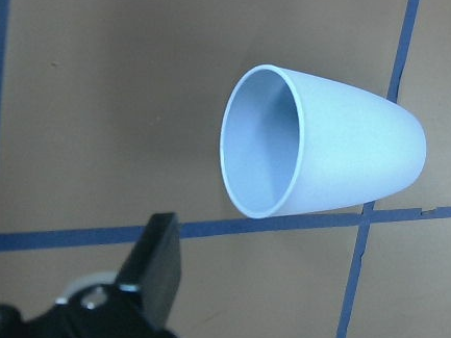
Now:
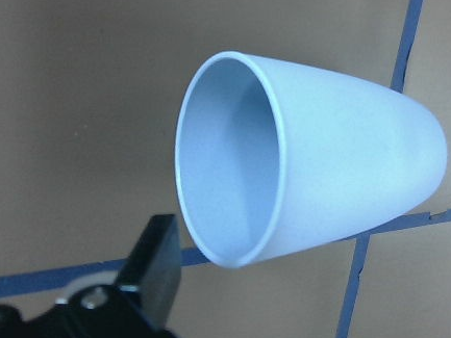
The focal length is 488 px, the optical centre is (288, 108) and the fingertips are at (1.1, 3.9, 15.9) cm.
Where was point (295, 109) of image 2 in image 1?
[313, 108]
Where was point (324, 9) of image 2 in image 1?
[335, 37]
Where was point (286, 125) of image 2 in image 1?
[306, 118]
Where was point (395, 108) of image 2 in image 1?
[389, 114]
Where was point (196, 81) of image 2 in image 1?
[239, 85]
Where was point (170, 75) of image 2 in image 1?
[219, 83]
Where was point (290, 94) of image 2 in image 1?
[309, 97]
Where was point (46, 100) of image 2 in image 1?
[128, 100]
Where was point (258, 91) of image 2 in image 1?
[286, 94]
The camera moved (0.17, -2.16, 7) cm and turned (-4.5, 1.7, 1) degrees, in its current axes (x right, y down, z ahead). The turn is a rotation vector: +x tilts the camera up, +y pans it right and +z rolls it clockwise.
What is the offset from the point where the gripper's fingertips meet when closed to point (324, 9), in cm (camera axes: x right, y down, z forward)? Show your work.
Match in image 1: (335, 37)
Lens distortion: small
Corrected for the turn = (335, 37) rotated by (4.5, -1.7, -1) degrees = (319, -3)
Disparity in y = -3 − 9 = -12 px
Pixels from centre = -3 − 108 = -111 px
Depth = (focal length × move down − pixels from centre × move ahead) / disparity = (488 × (-2.16) − (-111) × 7) / (-12) = (-1054.08 − (-777)) / (-12) = -277.08 / (-12) = 23.1 cm
Right of the camera = (x − centre x) × depth / focal length = (324 − 288) × 23.1 / 488 = 1.7 cm
Down from the camera = (y − centre y) × depth / focal length = (9 − 108) × 23.1 / 488 = -4.7 cm
From the fingertips = (right, down, depth) − fingertips = (1.7, -4.7, 23.1) − (1.1, 3.9, 15.9) = (0.6, -8.6, 7.2) cm
Between the fingers? no
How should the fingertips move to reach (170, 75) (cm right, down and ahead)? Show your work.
Match in image 1: (219, 83)
Lens distortion: small
Corrected for the turn = (219, 83) rotated by (4.5, -1.7, -1) degrees = (203, 45)
Disparity in x = 203 − 170 = 33 px
Pixels from centre = 203 − 288 = -85 px
Depth = (focal length × move right − pixels from centre × move ahead) / disparity = (488 × 0.17 − (-85) × 7) / 33 = (82.96 − (-595)) / 33 = 677.96 / 33 = 20.5 cm
Right of the camera = (x − centre x) × depth / focal length = (170 − 288) × 20.5 / 488 = -5.0 cm
Down from the camera = (y − centre y) × depth / focal length = (75 − 108) × 20.5 / 488 = -1.4 cm
From the fingertips = (right, down, depth) − fingertips = (-5.0, -1.4, 20.5) − (1.1, 3.9, 15.9) = (-6.1, -5.3, 4.6) cm
Between the fingers? no
